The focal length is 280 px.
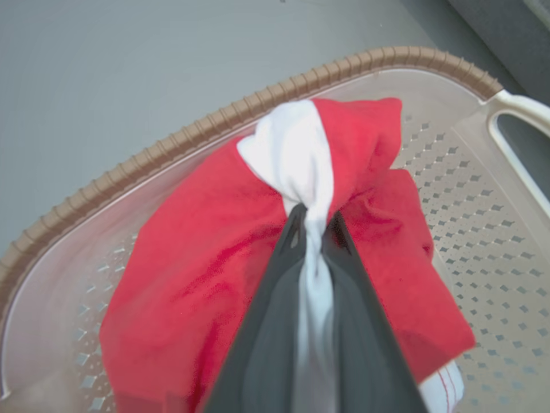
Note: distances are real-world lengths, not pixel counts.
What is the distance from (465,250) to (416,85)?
0.159 metres

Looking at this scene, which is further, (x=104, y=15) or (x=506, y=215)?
(x=104, y=15)

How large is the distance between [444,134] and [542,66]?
164 mm

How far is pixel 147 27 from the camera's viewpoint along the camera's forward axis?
34.0 cm

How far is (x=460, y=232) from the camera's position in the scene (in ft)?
0.741

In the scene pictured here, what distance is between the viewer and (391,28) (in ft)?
1.084

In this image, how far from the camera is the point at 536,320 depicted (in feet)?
0.582

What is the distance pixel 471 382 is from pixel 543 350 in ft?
0.188

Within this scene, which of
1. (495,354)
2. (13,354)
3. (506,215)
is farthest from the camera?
(495,354)

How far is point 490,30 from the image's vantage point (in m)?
0.255

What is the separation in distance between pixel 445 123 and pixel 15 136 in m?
0.423

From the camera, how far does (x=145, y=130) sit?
31.8 centimetres

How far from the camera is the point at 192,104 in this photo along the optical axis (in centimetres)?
32.1

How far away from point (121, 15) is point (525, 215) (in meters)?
0.461

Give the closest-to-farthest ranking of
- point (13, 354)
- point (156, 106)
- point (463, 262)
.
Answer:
point (13, 354), point (463, 262), point (156, 106)

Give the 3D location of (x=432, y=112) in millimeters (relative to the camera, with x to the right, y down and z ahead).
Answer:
(101, -61, 167)

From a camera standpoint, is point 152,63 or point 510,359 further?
point 152,63

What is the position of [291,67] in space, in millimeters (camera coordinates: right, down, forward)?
(20, -165, 325)

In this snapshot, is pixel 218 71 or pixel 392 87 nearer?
pixel 392 87

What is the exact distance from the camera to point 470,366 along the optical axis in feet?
0.687

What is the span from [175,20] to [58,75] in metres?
0.149

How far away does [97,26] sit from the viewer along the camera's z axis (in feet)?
1.124

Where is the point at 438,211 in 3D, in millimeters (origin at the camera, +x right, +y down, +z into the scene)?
(146, 5, 235)
